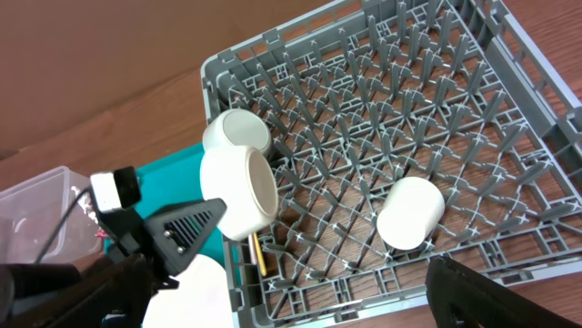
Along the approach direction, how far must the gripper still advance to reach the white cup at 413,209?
around 0.222 meters
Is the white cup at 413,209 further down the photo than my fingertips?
no
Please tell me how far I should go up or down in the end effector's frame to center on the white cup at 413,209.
0.123 meters down
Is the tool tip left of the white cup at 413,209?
yes
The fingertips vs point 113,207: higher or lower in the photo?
lower
